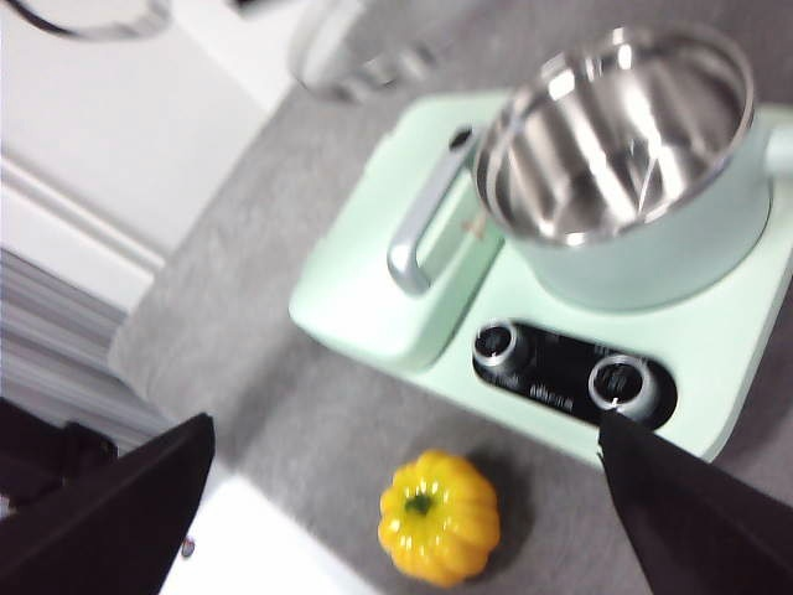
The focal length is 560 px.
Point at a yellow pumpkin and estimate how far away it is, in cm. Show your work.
Pixel: (439, 533)
Edge pixels: (385, 490), (493, 547)
Size in the image = √((493 - 385)² + (547 - 490)²) = 122 px
Real size ≈ 8.1 cm
Distance from the camera = focal length · real size / size in the image = 560 · 8.1 / 122 = 37.2 cm
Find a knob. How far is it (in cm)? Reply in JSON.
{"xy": [623, 384], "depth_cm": 30.8}
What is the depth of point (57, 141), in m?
1.267
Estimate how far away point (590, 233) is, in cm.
29.1
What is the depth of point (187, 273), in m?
0.834
